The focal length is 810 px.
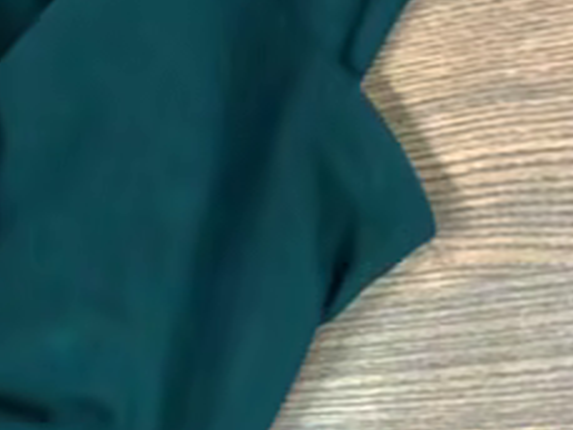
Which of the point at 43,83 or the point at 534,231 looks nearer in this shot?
the point at 534,231

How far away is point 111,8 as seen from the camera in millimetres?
254

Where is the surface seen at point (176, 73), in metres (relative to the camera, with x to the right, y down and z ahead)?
(-0.034, -0.043, 0.248)

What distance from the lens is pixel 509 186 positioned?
0.783 ft

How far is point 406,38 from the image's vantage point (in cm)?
24.9

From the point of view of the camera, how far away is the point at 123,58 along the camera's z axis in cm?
25.2

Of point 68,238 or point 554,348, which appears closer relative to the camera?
point 554,348

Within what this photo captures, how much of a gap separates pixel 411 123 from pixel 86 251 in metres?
0.107

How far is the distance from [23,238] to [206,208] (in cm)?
6.4

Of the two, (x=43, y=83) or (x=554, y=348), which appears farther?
(x=43, y=83)

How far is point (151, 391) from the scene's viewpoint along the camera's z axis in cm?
24.2

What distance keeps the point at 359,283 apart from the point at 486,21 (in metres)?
0.085

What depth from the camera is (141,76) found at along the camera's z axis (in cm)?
25.1

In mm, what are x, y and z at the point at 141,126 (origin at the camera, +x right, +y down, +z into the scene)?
(-46, -28, 250)

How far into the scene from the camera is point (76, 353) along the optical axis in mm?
250

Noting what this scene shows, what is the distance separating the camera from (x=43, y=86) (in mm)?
258

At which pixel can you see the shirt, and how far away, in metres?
(26, 206), 0.260 metres
